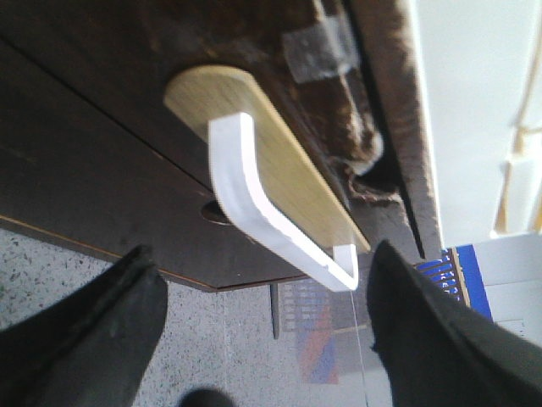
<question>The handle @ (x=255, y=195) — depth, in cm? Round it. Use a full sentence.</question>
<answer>The range from the camera to the handle @ (x=255, y=195) is 13 cm.</answer>
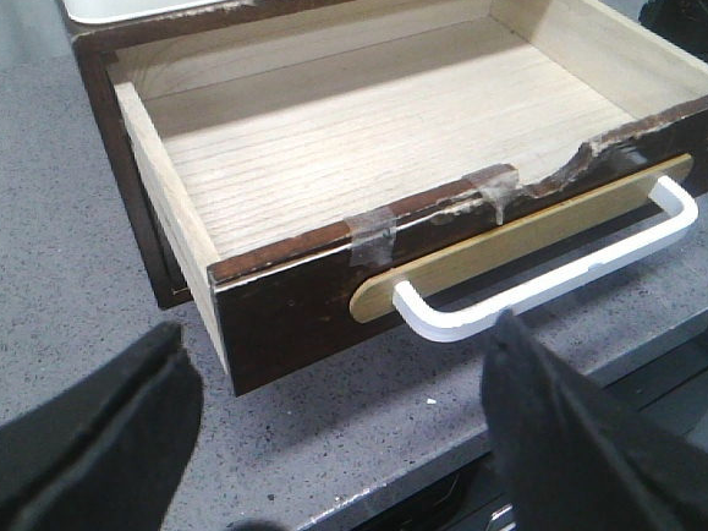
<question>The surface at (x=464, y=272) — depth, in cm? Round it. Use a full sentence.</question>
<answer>The range from the camera to the surface at (x=464, y=272) is 28 cm.</answer>
